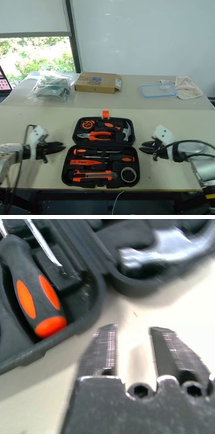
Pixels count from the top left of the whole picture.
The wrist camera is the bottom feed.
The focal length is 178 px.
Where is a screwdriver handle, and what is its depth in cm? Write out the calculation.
Position in the image: (34, 300)
Edge pixels: (15, 292), (45, 277)
Apparent size = √((45 - 15)² + (292 - 277)²) = 34 px
Real size ≈ 2.5 cm
Distance from the camera = focal length × real size / apparent size = 178 × 2.5 / 34 = 13.1 cm
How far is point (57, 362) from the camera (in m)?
0.124
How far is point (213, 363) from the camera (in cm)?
12.6
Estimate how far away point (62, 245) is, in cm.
15.1
